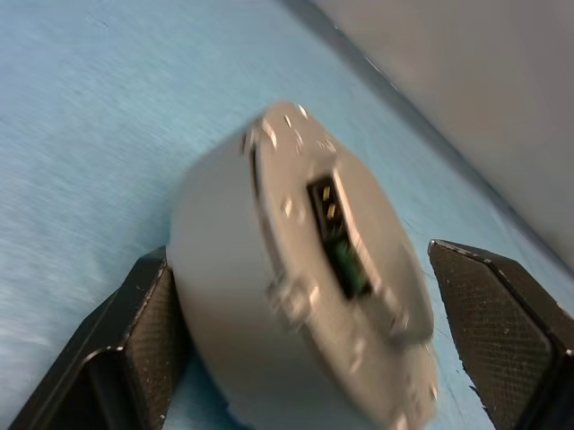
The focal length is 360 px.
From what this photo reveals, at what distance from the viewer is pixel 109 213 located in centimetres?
9.9

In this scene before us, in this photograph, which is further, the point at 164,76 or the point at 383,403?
the point at 164,76

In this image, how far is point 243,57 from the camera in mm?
214

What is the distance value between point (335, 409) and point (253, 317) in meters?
0.024

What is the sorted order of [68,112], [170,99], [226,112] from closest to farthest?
[68,112], [170,99], [226,112]

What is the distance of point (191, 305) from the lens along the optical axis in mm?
75

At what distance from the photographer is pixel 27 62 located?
0.109 metres

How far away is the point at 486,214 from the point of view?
14.93 inches

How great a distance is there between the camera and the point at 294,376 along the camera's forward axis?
0.216 ft

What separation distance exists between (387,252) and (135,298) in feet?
0.207

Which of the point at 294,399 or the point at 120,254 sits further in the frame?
the point at 120,254

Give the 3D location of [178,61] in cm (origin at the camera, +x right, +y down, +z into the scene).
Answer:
(-5.1, -7.2, 16.4)

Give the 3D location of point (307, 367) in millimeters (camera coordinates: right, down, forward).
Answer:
(4, 28, 64)

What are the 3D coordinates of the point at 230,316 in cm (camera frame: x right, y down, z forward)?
(-1.1, 2.0, 6.9)

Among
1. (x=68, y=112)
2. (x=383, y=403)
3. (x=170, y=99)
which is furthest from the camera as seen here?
(x=170, y=99)

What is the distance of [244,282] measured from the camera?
67 millimetres

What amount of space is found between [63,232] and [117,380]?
46 millimetres

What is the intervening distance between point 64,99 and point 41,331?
7.3 cm

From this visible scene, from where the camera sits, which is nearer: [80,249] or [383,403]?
[383,403]

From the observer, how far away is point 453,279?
0.299ft

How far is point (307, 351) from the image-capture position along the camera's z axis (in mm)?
63

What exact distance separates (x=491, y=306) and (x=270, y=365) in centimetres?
4.8
